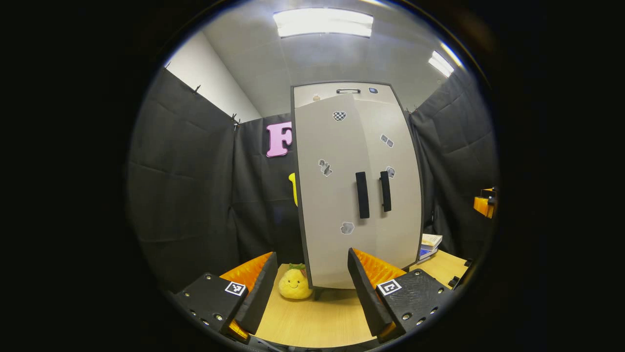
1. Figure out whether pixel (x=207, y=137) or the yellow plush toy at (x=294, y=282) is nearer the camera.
Should be the yellow plush toy at (x=294, y=282).
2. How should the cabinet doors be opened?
Pull gently by the handles
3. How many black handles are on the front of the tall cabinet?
Two
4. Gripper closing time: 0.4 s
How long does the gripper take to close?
0.4 s
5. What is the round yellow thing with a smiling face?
It is a soft plush toy.
